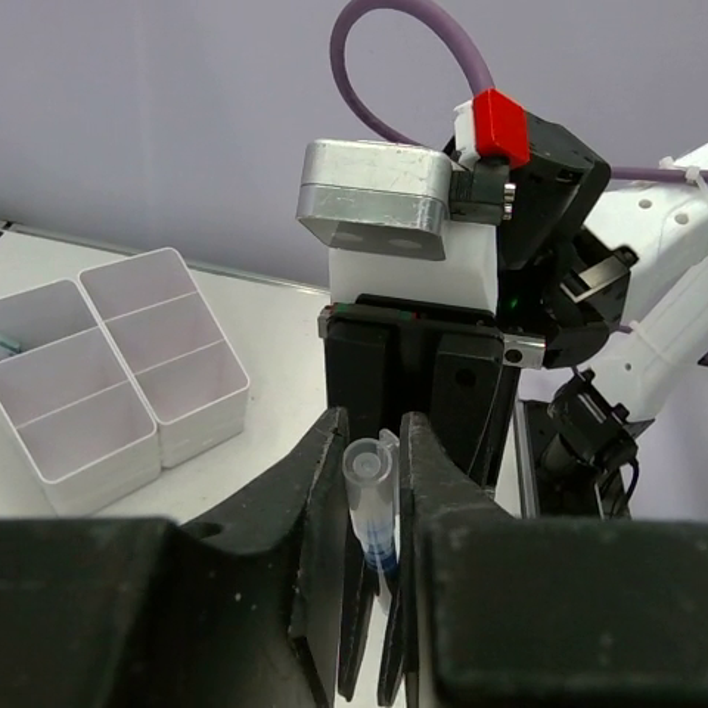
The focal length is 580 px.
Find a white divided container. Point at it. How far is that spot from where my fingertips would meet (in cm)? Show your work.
Where the fingertips would meet: at (376, 424), depth ≈ 14.9 cm
White divided container: at (148, 301), depth ≈ 55.7 cm
Forward = object depth − fingertip depth = 55.7 − 14.9 = 40.8 cm
Right of the fingertips ≈ -23.5 cm
Down from the fingertips ≈ -7.3 cm
Distance = √(forward² + right² + down²) = √(40.8² + (-23.5)² + (-7.3)²) = 47.6 cm
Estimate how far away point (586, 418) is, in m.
0.539
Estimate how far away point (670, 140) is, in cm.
64.3
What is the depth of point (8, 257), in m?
0.698
